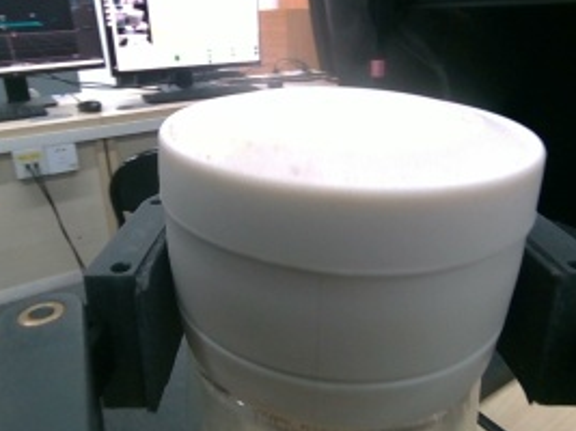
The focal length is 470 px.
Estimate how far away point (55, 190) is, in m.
1.421
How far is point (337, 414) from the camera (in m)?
0.068
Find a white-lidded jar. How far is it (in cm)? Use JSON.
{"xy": [350, 255], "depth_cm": 5.7}
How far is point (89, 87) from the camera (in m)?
1.846
